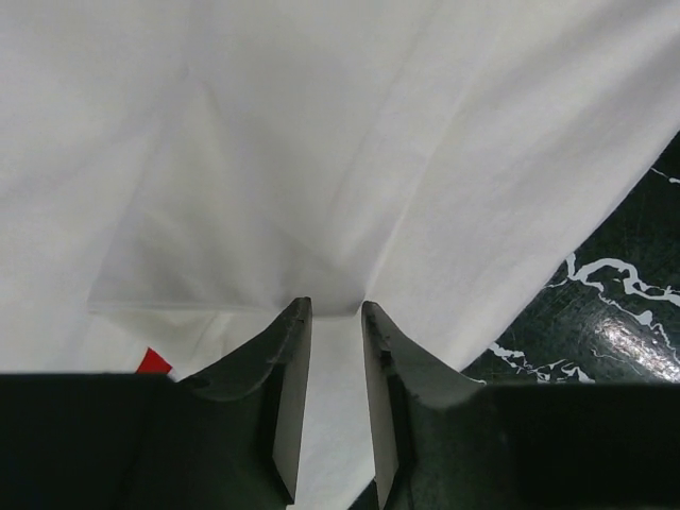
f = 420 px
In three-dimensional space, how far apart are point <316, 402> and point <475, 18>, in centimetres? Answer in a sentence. The real-world distance between point <316, 402> and point <475, 18> is approximately 16.7 centimetres.
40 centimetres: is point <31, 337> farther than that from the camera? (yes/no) no
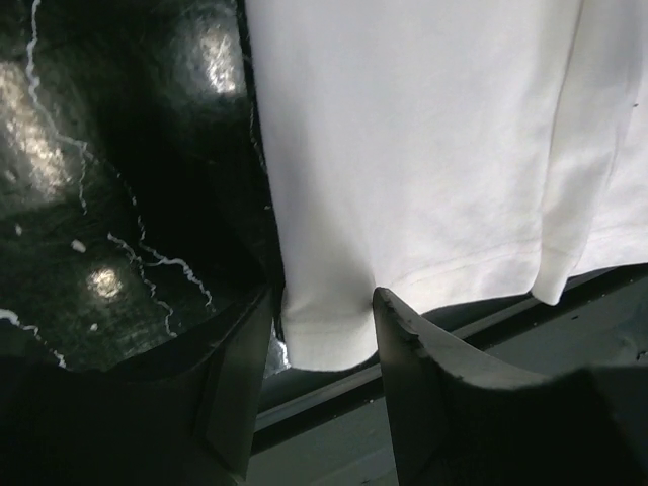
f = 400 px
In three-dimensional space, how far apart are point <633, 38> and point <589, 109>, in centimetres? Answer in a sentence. The real-world distance between point <633, 38> and point <589, 109> is approximately 2.8 centimetres.
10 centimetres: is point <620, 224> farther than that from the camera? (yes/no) yes
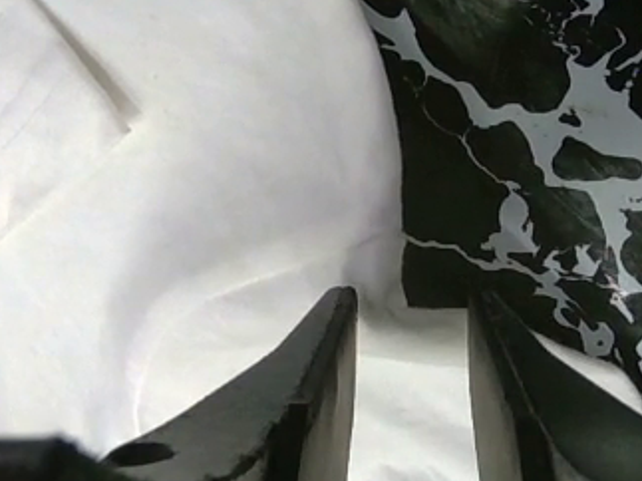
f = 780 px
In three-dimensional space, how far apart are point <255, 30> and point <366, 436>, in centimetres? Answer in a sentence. The real-world distance between point <255, 30> and point <366, 436> is approximately 12.4 centimetres.
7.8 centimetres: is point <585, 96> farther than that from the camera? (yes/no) yes
